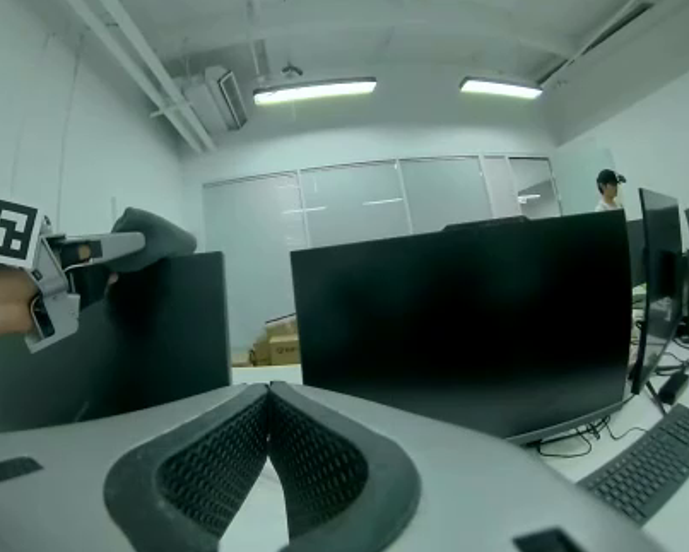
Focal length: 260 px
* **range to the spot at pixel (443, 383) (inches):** 14
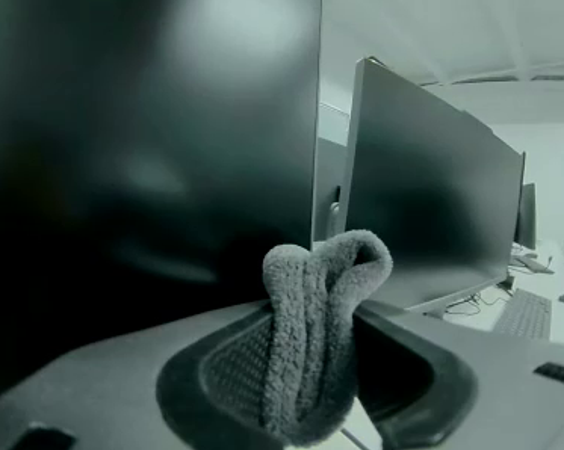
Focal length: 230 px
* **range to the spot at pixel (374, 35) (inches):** 105
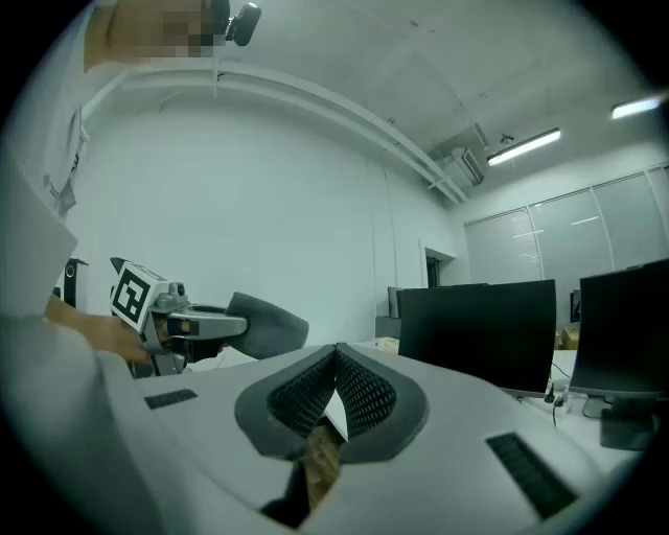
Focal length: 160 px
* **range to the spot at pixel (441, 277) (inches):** 108
